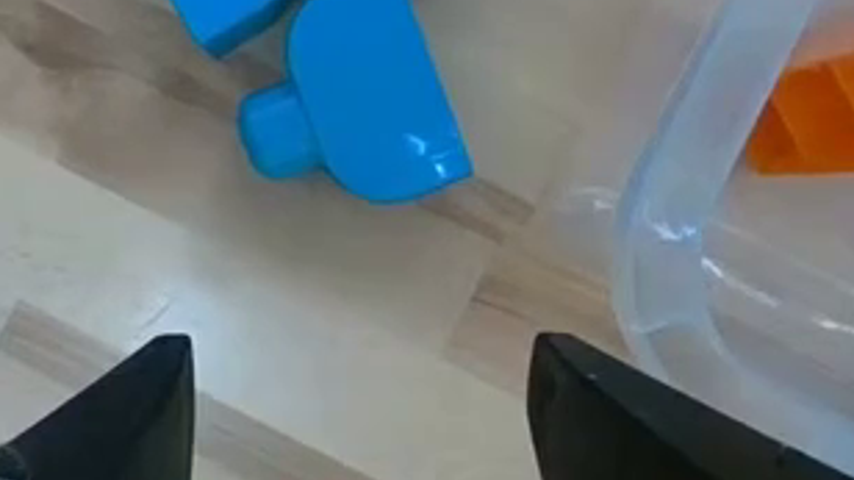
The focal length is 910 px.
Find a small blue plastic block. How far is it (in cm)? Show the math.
Location: (353, 120)
Edges: (302, 8), (376, 200)
Size in the image = sqrt((376 - 302)**2 + (200 - 8)**2) = 206 px
True size ~ 5.7 cm
Distance = focal length * true size / size in the image = 910 * 5.7 / 206 = 25.2 cm
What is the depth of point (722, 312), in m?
0.285
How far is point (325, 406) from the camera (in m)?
0.289
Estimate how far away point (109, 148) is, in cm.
28.7
